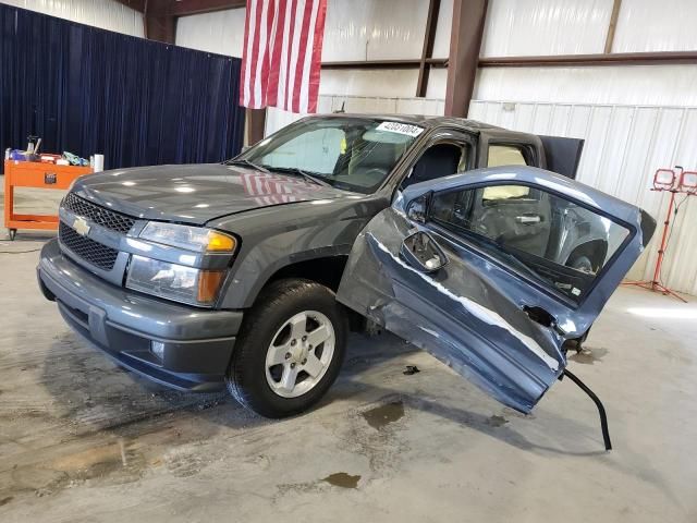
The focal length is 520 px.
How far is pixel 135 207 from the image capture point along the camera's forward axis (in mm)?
2352

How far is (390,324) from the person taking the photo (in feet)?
8.27

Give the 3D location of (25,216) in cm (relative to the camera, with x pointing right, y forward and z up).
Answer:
(-366, 594, 51)

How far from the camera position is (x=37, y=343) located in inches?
127

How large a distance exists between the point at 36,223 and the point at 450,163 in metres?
4.66

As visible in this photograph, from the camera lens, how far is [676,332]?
5109 mm

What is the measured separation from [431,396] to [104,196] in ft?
6.97

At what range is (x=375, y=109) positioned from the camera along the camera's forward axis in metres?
10.7

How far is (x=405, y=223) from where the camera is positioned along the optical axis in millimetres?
2633

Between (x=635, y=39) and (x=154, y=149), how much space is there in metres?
9.97

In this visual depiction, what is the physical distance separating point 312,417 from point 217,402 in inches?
20.4

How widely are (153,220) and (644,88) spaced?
7.46 meters

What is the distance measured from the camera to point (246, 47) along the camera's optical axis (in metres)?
10.1

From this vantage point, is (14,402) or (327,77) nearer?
(14,402)

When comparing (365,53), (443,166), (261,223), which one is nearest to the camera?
(261,223)

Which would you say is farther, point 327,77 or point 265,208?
point 327,77

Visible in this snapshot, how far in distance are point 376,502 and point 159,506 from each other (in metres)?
0.85

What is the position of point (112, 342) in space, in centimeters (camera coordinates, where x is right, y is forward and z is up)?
(-101, 225, -35)

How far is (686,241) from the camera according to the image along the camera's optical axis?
275 inches

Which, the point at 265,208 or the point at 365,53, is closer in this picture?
the point at 265,208

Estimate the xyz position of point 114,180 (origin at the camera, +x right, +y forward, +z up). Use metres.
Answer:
(-1.24, 2.78, 0.43)

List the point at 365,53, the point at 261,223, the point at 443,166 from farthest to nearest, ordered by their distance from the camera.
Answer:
1. the point at 365,53
2. the point at 443,166
3. the point at 261,223

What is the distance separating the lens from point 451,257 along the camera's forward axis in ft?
8.16
